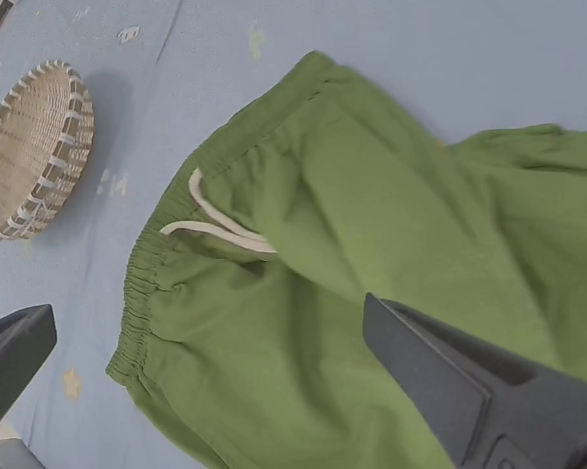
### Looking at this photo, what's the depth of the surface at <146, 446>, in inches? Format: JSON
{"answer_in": 11.2}

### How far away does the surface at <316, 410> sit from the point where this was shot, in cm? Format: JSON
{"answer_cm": 23.9}

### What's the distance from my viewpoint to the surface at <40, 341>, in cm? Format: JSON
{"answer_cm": 7.3}

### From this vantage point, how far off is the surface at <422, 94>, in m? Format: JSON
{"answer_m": 0.256}

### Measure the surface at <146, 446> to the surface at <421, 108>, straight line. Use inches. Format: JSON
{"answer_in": 15.0}

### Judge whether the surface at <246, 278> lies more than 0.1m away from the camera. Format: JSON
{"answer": true}

